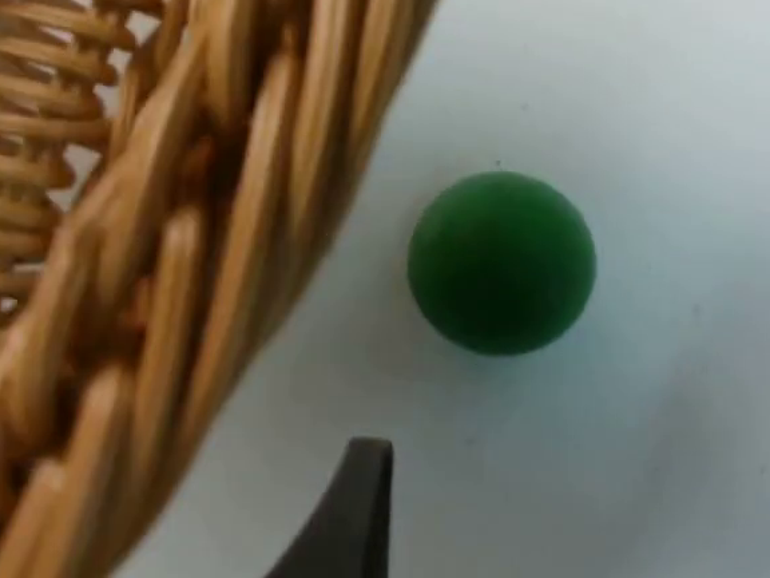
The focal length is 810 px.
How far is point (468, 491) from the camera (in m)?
0.209
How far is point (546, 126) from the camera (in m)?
0.229
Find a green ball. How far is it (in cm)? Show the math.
Location: (503, 257)
Endpoints: (419, 222), (585, 305)
Apparent size = √((585 − 419)² + (305 − 222)²) = 186 px
True size ≈ 4.4 cm
Distance = focal length × true size / apparent size = 810 × 4.4 / 186 = 19.2 cm
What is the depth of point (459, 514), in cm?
20.8
